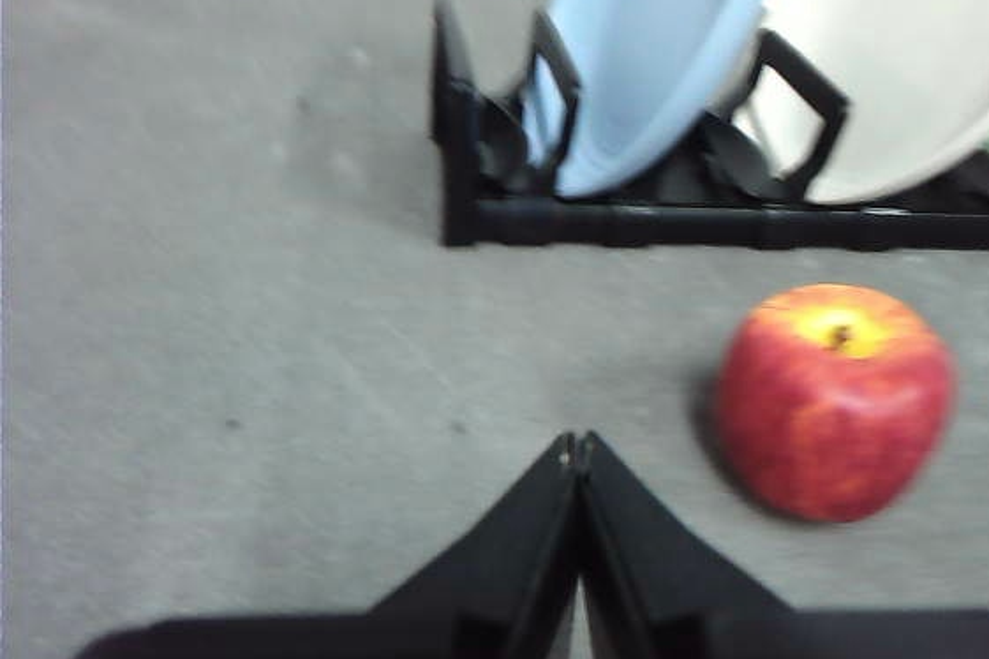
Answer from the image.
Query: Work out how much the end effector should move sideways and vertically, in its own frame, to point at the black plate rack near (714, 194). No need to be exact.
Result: Right by 7 cm / down by 3 cm
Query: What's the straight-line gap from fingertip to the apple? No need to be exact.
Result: Approx. 14 cm
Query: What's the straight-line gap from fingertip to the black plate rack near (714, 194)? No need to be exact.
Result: Approx. 33 cm
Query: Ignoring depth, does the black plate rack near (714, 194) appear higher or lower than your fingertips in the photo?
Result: Higher
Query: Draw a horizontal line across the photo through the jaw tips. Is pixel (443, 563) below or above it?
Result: Below
